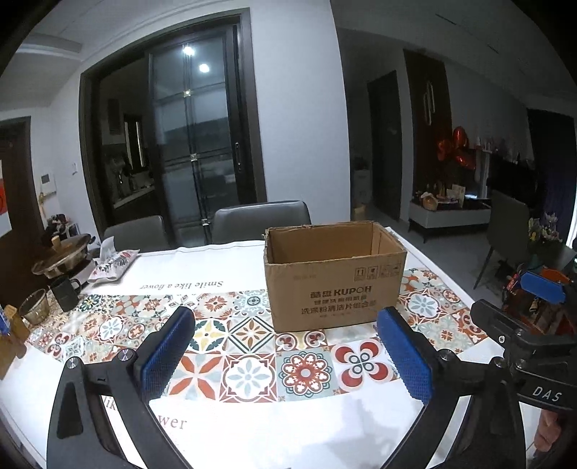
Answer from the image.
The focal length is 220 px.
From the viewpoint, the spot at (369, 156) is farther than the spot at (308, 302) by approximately 3.01 m.
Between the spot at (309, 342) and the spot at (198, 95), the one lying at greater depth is the spot at (198, 95).
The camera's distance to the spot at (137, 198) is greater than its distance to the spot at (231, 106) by 0.82 m.
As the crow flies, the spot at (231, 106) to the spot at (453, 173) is 2.59 m.
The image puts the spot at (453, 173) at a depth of 2.08 m.
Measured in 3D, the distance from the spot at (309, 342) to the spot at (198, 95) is 1.66 m.
